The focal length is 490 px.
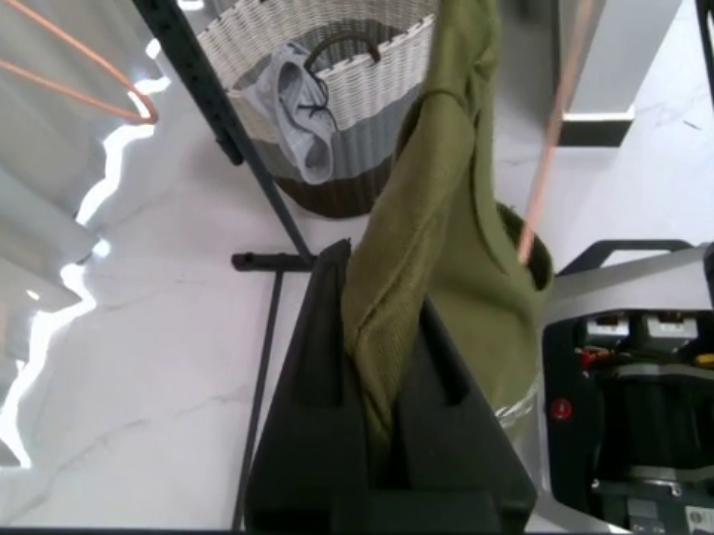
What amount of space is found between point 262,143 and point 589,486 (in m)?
0.805

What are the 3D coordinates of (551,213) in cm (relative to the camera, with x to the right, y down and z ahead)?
(43.3, -12.1, 112.1)

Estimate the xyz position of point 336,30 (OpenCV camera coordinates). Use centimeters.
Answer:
(-4.5, -52.4, 106.4)

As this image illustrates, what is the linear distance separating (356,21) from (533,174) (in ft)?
1.741

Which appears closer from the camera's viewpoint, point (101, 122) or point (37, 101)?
point (37, 101)

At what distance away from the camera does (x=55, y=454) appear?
107.8 centimetres

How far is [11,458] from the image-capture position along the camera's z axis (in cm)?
106.0

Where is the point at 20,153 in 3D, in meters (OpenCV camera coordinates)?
(-0.796, -0.270, 1.071)

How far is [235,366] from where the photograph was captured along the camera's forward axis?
43.57 inches

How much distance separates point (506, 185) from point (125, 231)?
1.017 meters

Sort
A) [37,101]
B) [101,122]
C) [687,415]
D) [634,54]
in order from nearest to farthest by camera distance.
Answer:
[687,415] < [634,54] < [37,101] < [101,122]

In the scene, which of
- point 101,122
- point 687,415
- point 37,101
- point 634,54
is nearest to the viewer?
point 687,415

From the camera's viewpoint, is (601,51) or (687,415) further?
(601,51)

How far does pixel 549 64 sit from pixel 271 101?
0.844 meters

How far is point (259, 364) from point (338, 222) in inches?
15.62

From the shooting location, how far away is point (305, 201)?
116.7 cm

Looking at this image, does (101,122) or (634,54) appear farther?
(101,122)

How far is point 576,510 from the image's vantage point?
2.284 feet

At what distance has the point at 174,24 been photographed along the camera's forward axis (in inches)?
21.85

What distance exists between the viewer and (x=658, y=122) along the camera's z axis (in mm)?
1164

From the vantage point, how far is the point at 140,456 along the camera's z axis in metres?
1.051

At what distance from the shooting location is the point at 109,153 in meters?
1.394

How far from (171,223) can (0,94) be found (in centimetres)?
48.7
